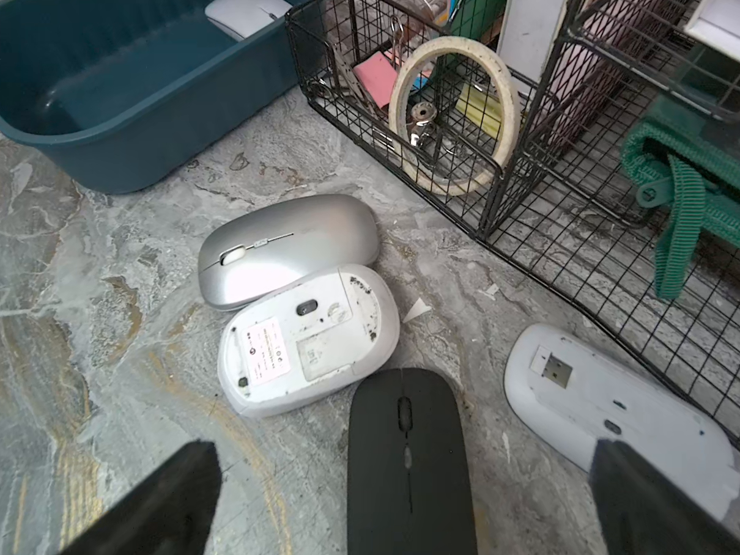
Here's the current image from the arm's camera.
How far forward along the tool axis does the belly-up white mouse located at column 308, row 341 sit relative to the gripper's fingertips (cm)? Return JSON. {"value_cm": 10.5}
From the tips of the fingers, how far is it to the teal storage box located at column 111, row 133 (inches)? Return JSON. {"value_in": 10.0}
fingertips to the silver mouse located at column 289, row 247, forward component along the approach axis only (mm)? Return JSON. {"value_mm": 154}
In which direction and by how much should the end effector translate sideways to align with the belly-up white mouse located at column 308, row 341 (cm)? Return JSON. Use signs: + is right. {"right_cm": -5.5}
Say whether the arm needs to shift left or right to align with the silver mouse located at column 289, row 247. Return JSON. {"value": "left"}
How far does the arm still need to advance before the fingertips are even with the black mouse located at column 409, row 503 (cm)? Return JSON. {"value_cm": 5.2}
